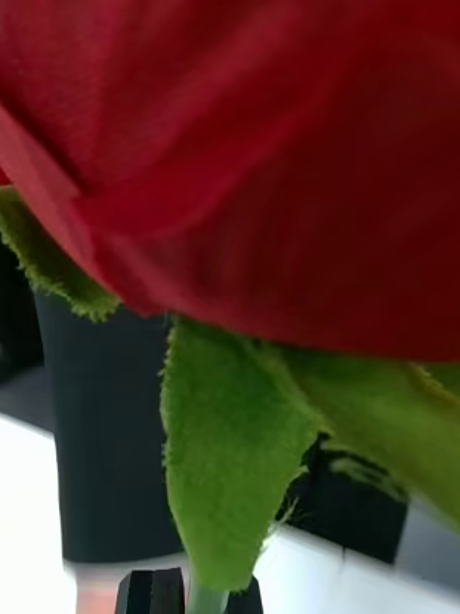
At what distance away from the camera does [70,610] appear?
44.9 centimetres

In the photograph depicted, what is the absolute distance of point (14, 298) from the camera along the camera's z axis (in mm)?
1794

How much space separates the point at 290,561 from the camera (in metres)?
0.484

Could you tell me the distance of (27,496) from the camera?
1.773 feet

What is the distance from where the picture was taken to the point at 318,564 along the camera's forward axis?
48.2cm

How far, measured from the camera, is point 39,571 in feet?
1.563

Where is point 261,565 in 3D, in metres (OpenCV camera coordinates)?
(0.025, 0.211, 0.480)

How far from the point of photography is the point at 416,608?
0.452 meters

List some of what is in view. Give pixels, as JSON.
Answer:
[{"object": "bloom", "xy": [246, 45]}]

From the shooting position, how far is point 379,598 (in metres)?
0.459

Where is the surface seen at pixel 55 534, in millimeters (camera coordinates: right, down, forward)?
(-155, 203, 506)
